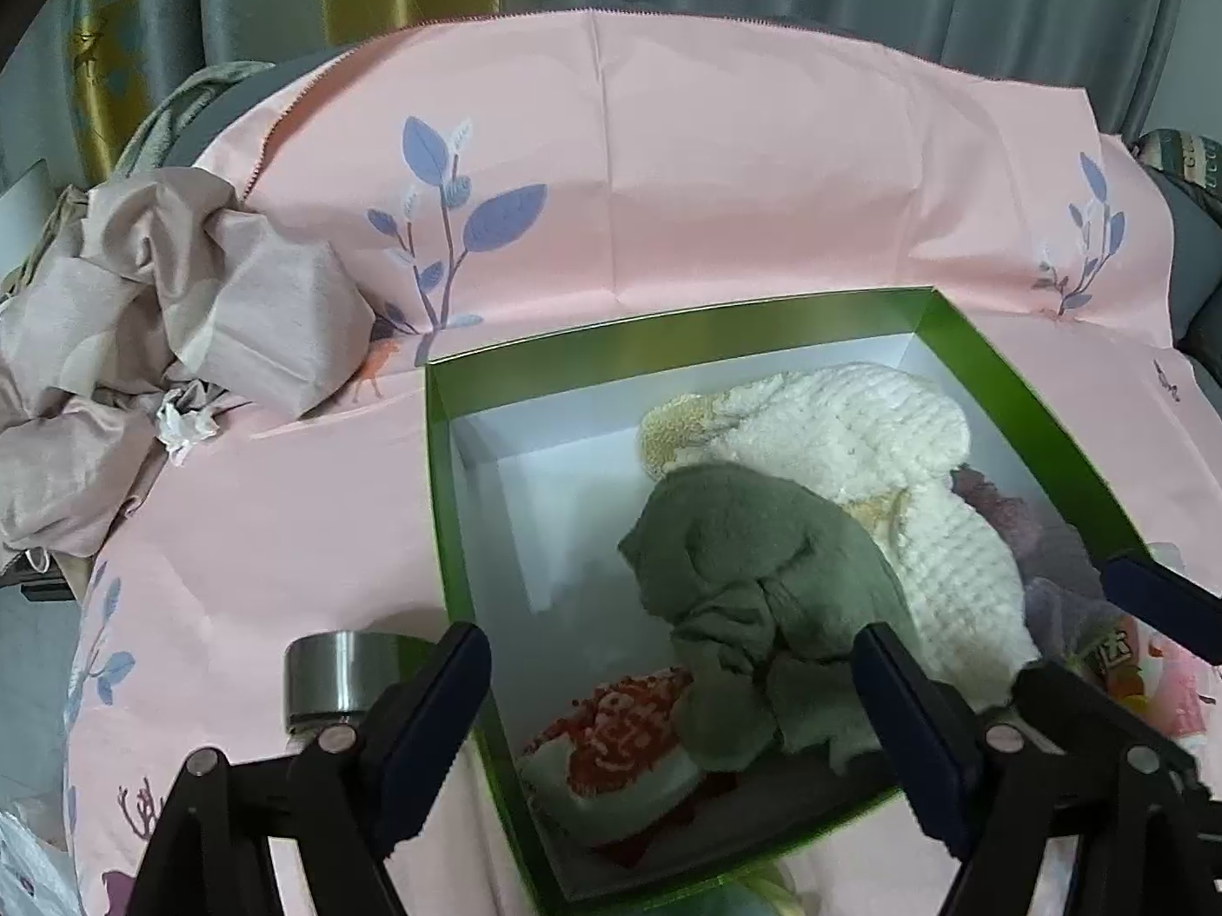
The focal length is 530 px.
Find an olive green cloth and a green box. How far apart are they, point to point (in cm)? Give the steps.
Olive green cloth: pixel (764, 577), depth: about 14.9 cm
Green box: pixel (499, 400), depth: about 22.2 cm
Difference in the image plane: about 12.1 cm
Depth difference = 22.2 - 14.9 = 7.3 cm
Total distance = sqrt(difference in the image plane^2 + depth difference^2) = sqrt(12.1^2 + 7.3^2) = 14.1 cm
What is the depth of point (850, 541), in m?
0.142
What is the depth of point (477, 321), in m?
0.350
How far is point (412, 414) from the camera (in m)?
0.265
